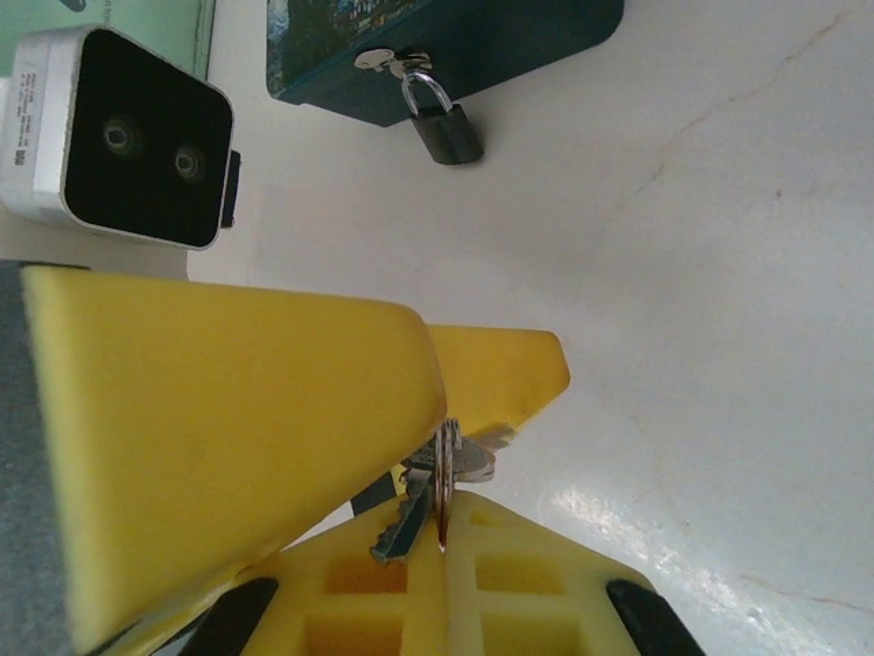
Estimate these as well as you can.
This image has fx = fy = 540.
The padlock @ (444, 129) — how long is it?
5.2cm
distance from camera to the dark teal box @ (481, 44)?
22.7cm
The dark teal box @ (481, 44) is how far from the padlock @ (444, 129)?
4.5cm
